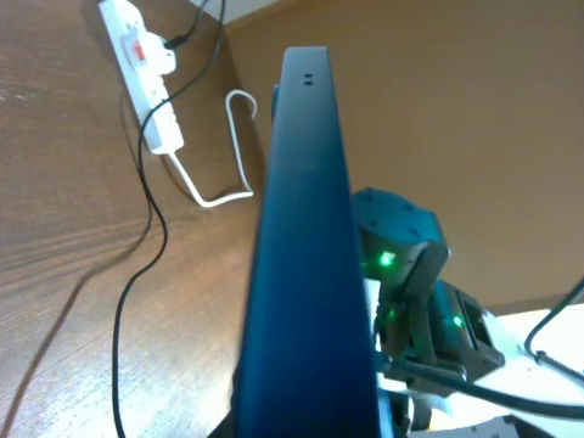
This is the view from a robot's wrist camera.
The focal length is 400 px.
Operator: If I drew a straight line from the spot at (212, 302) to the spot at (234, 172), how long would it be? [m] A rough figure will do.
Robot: 0.30 meters
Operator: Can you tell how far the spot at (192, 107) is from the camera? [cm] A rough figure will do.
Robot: 70 centimeters
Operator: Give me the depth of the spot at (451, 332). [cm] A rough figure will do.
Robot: 27 centimeters
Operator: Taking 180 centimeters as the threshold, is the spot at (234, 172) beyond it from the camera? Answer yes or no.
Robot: No
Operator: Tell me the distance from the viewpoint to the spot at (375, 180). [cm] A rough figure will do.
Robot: 89 centimeters
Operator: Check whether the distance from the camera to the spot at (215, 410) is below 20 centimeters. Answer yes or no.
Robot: No
